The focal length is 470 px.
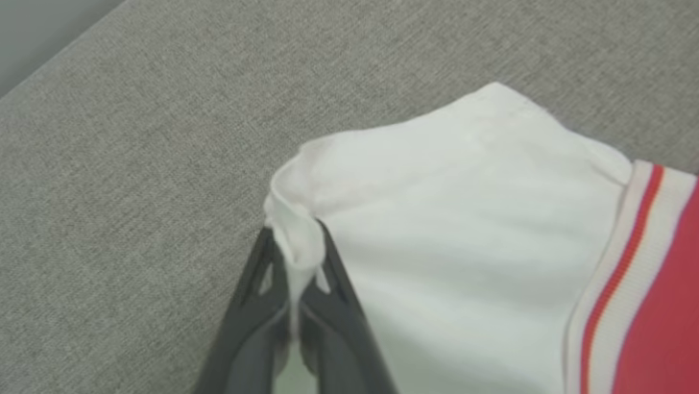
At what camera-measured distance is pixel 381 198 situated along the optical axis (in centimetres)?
14.9

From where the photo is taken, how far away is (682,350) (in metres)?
0.153

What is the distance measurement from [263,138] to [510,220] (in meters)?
0.088

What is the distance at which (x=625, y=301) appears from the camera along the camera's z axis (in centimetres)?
15.5

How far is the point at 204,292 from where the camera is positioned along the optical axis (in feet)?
0.502

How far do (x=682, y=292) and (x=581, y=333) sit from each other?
1.44 inches

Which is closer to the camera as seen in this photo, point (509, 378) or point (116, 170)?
point (509, 378)

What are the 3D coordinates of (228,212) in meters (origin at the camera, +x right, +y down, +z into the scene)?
(-0.043, 0.006, 0.162)

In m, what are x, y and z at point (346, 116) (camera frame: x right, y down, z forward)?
(-0.002, -0.030, 0.176)

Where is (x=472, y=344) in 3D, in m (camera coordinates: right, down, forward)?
(0.036, 0.043, 0.143)

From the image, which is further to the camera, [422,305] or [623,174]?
[623,174]

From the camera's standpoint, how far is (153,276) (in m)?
0.154

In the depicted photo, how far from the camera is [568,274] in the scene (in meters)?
0.154

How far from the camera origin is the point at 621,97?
0.179 meters

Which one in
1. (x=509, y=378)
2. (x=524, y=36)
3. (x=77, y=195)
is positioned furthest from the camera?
(x=524, y=36)

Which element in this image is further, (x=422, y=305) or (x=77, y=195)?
(x=77, y=195)

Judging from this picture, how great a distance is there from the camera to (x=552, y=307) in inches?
5.94

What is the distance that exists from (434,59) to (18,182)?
171mm

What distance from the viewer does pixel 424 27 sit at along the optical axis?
0.623ft

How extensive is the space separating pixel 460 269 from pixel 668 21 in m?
0.128

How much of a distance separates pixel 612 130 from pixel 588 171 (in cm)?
2.2

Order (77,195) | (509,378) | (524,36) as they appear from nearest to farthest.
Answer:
(509,378), (77,195), (524,36)

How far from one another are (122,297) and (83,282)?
1.7 cm
